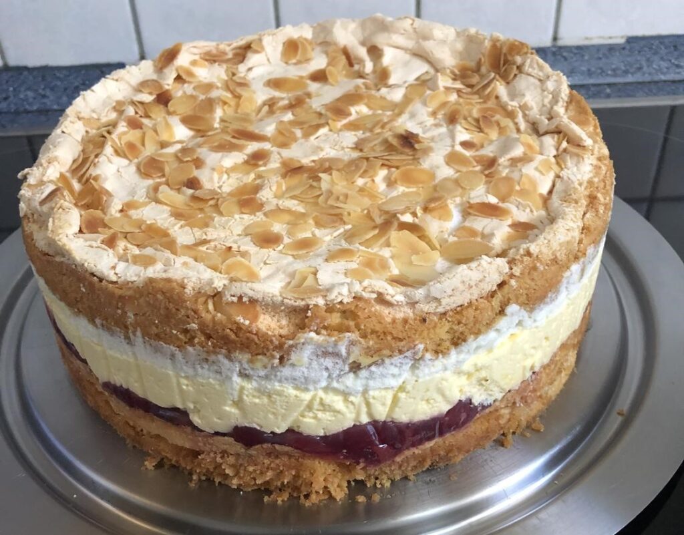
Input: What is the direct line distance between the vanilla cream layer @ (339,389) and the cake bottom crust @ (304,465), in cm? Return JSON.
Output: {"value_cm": 4.9}
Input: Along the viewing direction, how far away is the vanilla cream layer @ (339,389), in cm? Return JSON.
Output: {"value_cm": 48.5}
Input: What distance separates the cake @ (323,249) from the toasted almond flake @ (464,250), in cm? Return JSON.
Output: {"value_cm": 6.1}
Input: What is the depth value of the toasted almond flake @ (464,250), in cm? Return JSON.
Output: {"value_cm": 51.0}
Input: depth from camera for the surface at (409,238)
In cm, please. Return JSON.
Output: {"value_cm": 51.8}
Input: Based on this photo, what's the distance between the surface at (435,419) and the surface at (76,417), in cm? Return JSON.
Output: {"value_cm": 17.2}
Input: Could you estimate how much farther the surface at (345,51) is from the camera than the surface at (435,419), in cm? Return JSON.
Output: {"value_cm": 14.8}
